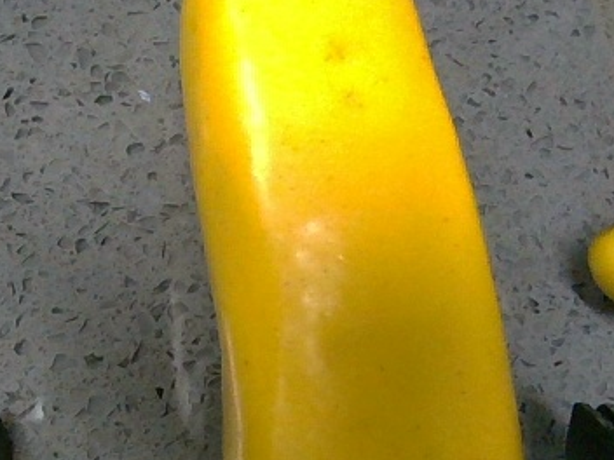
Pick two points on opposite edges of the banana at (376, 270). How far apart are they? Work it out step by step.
Actual span ≈ 3.5 cm
Endpoints: (209, 271), (488, 270)
Span in the image = √((488 - 209)² + (271 - 270)²) = 279 px
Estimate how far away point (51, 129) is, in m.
0.119
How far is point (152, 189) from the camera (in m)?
0.120
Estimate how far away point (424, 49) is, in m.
0.095
